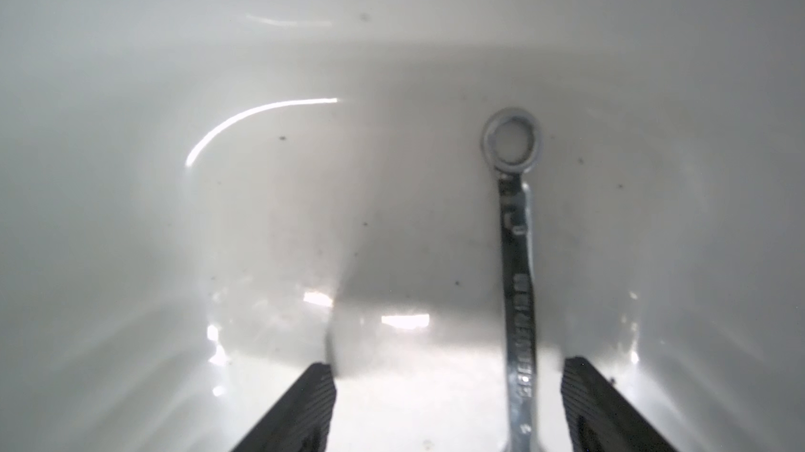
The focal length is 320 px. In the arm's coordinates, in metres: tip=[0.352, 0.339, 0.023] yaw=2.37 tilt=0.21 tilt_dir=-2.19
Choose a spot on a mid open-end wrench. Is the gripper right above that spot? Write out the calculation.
Mid open-end wrench: pixel (522, 373)
Where the gripper would land: (440, 359)
Offset right in the picture ~ 0.026 m
Offset up in the picture ~ -0.005 m
Picture right, in the arm's axes = (cos(yaw), sin(yaw)) = (cos(2.37), sin(2.37)) = (-0.717, 0.697)
Picture up, in the arm's axes = (-sin(yaw), cos(yaw)) = (-0.697, -0.717)
Move = offset right * picture right + offset up * picture up = 0.026 * (-0.717, 0.697) + (-0.005) * (-0.697, -0.717) = (-0.015, 0.022) m
New position = tip + move = (0.352, 0.339) + (-0.015, 0.022) = (0.337, 0.361) m
Length of the move = sqrt((-0.015)**2 + 0.022**2) = 0.027 m
Lined up (within 0.02 m)? 0.027 >= 0.02, so no
